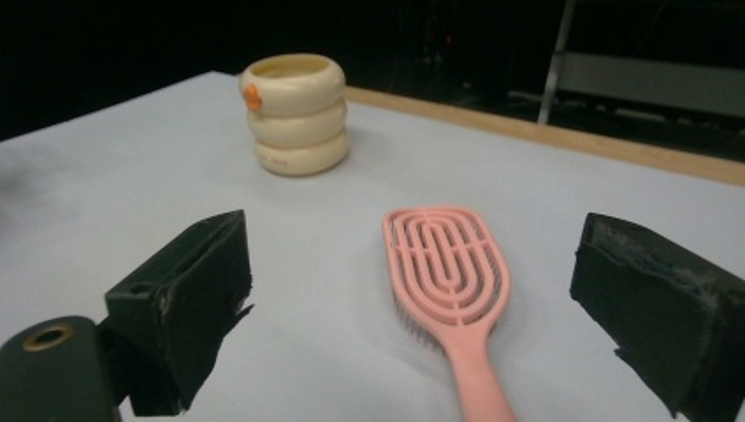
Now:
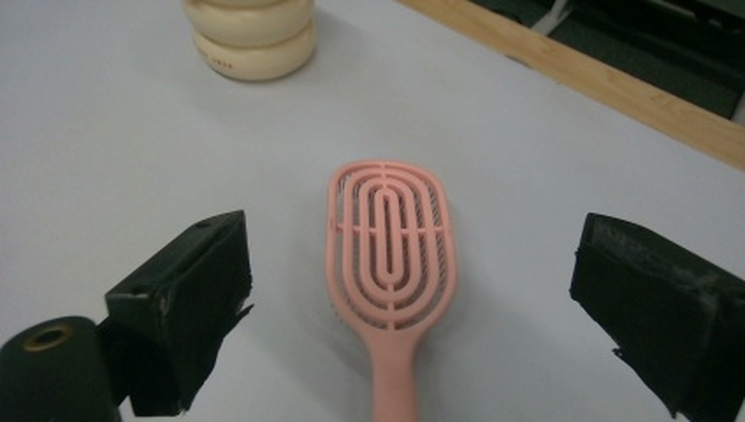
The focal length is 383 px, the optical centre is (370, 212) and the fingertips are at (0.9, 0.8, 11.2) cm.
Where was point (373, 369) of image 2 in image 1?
[452, 360]
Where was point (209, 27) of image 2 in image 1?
[268, 134]
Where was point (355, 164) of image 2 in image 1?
[401, 209]
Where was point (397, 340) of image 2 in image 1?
[468, 333]
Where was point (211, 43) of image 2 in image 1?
[269, 148]
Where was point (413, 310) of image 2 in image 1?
[477, 306]
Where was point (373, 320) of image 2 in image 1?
[442, 318]
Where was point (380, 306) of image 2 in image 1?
[446, 307]
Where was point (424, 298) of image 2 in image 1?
[484, 295]
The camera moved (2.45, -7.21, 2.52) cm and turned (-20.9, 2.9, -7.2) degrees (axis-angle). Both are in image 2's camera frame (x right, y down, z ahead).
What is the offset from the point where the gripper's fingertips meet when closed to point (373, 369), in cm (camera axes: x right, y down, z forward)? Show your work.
Same point in image 1: (452, 360)
Lens distortion: small
Corrected for the turn = (452, 360) rotated by (20.9, -2.9, 7.2) degrees = (418, 220)
Shift in y = 220 - 369 = -149 px
Pixels from centre = 220 - 212 = 8 px
Depth = (focal length * move down - pixels from centre * move ahead) / shift = (383 * (-7.21) - 8 * 2.52) / (-149) = (-2761.43 - 20.16) / (-149) = -2781.59 / (-149) = 18.7 cm
Right of the camera = (x - centre x) * depth / focal length = (373 - 370) * 18.7 / 383 = 0.1 cm
Down from the camera = (y - centre y) * depth / focal length = (369 - 212) * 18.7 / 383 = 7.7 cm
Offset = (right, down, depth) - fingertips = (0.1, 7.7, 18.7) - (0.9, 0.8, 11.2) = (-0.8, 6.9, 7.5) cm
Is that point where the fingertips would close? no
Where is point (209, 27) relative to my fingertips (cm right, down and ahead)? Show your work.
Same point in image 1: (268, 134)
Lens distortion: small
Corrected for the turn = (268, 134) rotated by (20.9, -2.9, 7.2) degrees = (250, -51)
Shift in y = -51 - 27 = -78 px
Pixels from centre = -51 - 212 = -263 px
Depth = (focal length * move down - pixels from centre * move ahead) / shift = (383 * (-7.21) - (-263) * 2.52) / (-78) = (-2761.43 - (-662.76)) / (-78) = -2098.67 / (-78) = 26.9 cm
Right of the camera = (x - centre x) * depth / focal length = (209 - 370) * 26.9 / 383 = -11.3 cm
Down from the camera = (y - centre y) * depth / focal length = (27 - 212) * 26.9 / 383 = -13.0 cm
Offset = (right, down, depth) - fingertips = (-11.3, -13.0, 26.9) - (0.9, 0.8, 11.2) = (-12.2, -13.8, 15.7) cm
Is that point where the fingertips would close? no
